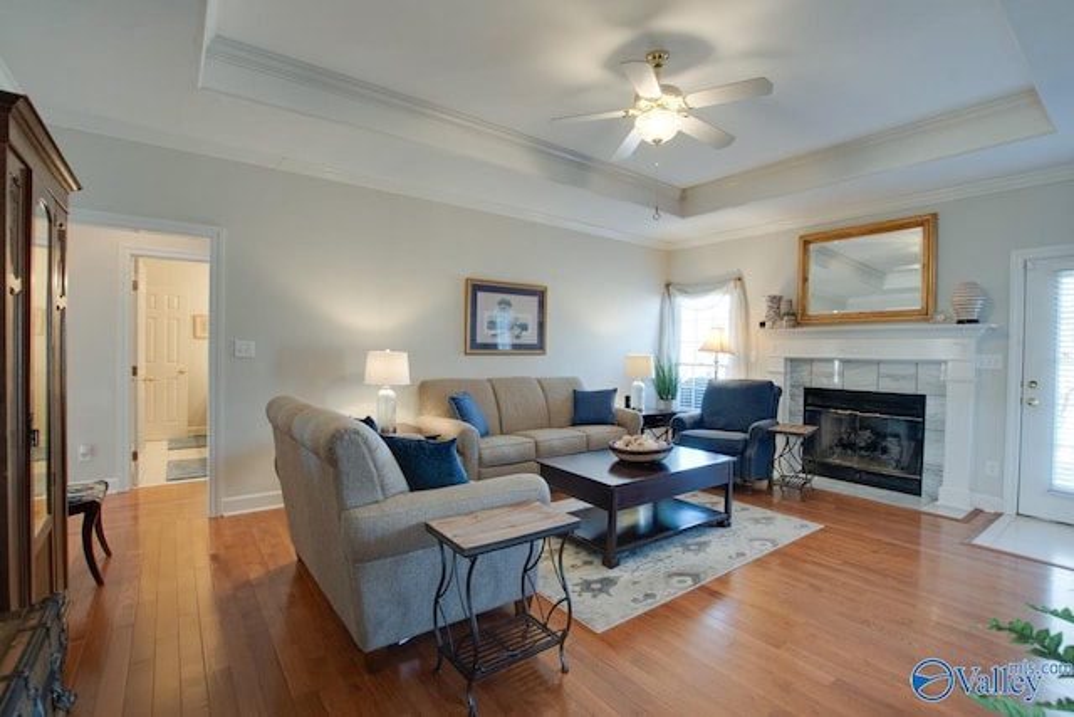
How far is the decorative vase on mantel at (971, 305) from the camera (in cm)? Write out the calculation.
Edges: (968, 281), (968, 323)
Physical size ≈ 33.4 cm
Size in the image = 323 - 281 = 42 px
Focal length ≈ 530 px
Depth = focal length * physical size / size in the image = 530 * 33.4 / 42 = 421.5 cm
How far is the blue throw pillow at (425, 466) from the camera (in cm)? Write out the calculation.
Edges: (382, 435), (468, 481)
Physical size ≈ 42.7 cm
Size in the image = sqrt((468 - 382)^2 + (481 - 435)^2) = 98 px
Depth = focal length * physical size / size in the image = 530 * 42.7 / 98 = 230.9 cm
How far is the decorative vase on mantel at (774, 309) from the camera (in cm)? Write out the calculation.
Edges: (774, 294), (773, 328)
Physical size ≈ 34.7 cm
Size in the image = sqrt((774 - 773)^2 + (328 - 294)^2) = 34 px
Depth = focal length * physical size / size in the image = 530 * 34.7 / 34 = 540.9 cm
